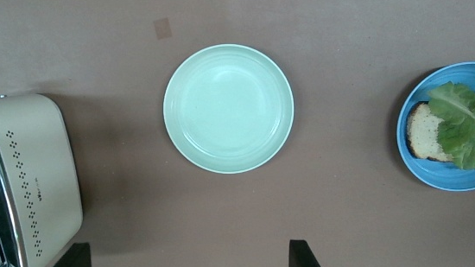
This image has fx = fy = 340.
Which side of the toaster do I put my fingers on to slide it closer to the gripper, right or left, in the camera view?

left

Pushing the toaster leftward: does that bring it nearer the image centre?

no

